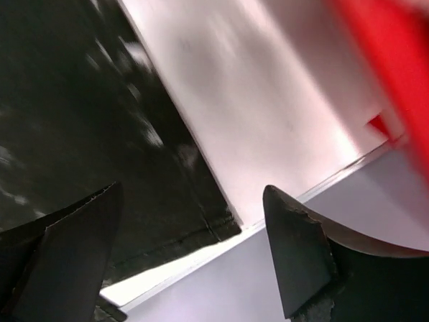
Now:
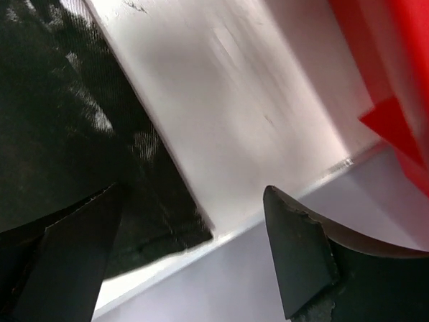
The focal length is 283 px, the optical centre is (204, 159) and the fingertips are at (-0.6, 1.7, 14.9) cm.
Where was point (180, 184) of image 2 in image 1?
[214, 186]
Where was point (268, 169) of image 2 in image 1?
[289, 168]
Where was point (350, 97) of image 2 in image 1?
[358, 102]
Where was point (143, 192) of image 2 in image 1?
[184, 193]
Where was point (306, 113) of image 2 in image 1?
[321, 119]
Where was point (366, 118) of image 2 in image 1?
[374, 120]
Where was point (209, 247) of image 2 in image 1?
[238, 240]
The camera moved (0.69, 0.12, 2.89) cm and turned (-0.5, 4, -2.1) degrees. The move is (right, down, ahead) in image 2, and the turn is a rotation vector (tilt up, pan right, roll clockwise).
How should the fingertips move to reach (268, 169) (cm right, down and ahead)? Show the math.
Match in image 1: (289, 168)
Lens distortion: small
Corrected for the turn = (289, 168) rotated by (0.5, -4, 2.1) degrees = (268, 168)
Disparity in y = 168 − 169 = -1 px, too small to triangulate
Depth by eye ≈ 15.2 cm
Right of the camera = (x − centre x) × depth ÷ focal length = (268 − 204) × 15.2 ÷ 283 = 3.4 cm
Down from the camera = (y − centre y) × depth ÷ focal length = (169 − 159) × 15.2 ÷ 283 = 0.5 cm
From the fingertips = (right, down, depth) − fingertips = (3.4, 0.5, 15.2) − (-0.6, 1.7, 14.9) = (4.0, -1.2, 0.3) cm
Would the fingertips close on that exact spot? maybe
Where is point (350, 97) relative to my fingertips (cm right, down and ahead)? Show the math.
Match in image 1: (358, 102)
Lens distortion: small, but the point shifts too little to triangulate reliably
Depth by eye ≈ 13.4 cm
Right of the camera = (x − centre x) × depth ÷ focal length = (350 − 204) × 13.4 ÷ 283 = 6.9 cm
Down from the camera = (y − centre y) × depth ÷ focal length = (97 − 159) × 13.4 ÷ 283 = -2.9 cm
From the fingertips = (right, down, depth) − fingertips = (6.9, -2.9, 13.4) − (-0.6, 1.7, 14.9) = (7.5, -4.6, -1.5) cm
Would the fingertips close on that exact spot? no
